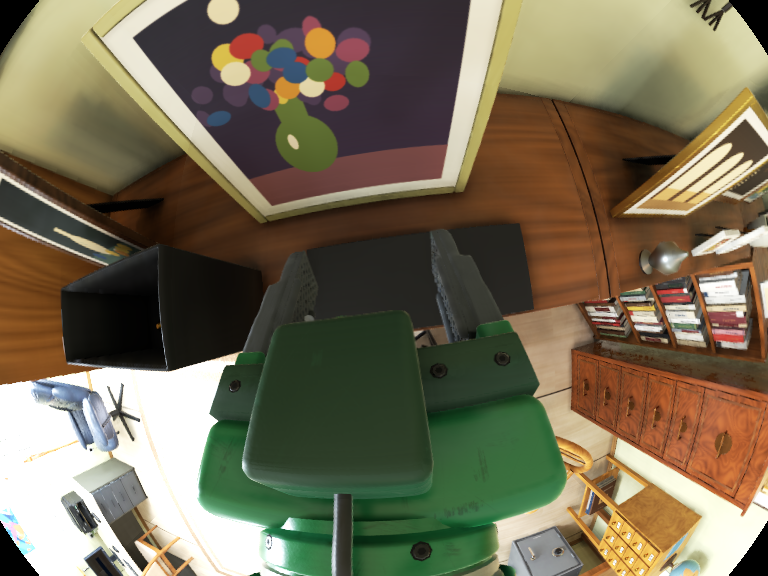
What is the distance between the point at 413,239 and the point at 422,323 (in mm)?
80

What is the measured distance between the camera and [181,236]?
11.54 inches

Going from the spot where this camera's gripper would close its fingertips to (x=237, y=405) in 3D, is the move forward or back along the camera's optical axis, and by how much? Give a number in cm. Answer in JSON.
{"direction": "back", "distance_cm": 9.2}

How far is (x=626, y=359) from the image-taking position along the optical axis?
956 mm

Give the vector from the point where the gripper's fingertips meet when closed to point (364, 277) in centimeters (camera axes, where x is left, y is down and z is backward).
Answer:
(1.0, 0.6, -9.8)

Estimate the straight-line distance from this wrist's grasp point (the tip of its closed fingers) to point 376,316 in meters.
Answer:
0.104

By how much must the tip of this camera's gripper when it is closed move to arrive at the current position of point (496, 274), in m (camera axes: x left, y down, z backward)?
(-0.118, 0.003, -0.091)

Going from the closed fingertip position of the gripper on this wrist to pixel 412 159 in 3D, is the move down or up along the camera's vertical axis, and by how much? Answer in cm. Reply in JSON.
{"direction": "up", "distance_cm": 9.6}

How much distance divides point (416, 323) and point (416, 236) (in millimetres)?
83

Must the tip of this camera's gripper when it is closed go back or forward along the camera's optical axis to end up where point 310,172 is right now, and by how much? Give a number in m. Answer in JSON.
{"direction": "forward", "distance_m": 0.059}

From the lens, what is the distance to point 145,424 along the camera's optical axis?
61.53 inches

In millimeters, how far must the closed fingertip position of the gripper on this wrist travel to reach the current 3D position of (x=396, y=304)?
102

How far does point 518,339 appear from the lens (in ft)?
0.231

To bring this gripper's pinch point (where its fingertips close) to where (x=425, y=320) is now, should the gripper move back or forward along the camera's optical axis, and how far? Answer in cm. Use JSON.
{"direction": "forward", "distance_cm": 9.2}

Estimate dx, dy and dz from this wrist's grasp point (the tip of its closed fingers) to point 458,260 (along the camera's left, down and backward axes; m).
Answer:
(-0.042, 0.004, 0.038)

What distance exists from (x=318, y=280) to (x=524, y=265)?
0.206m

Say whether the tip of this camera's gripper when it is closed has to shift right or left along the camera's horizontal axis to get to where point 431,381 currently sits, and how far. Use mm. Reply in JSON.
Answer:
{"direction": "right", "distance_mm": 20}

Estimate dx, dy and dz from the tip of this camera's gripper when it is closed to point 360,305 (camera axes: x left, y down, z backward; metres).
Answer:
(0.014, 0.033, -0.096)

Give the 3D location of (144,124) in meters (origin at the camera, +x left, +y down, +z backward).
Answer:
(0.318, -0.217, -0.210)

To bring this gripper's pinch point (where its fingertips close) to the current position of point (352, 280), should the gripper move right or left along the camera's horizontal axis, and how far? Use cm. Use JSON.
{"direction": "left", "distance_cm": 2.2}
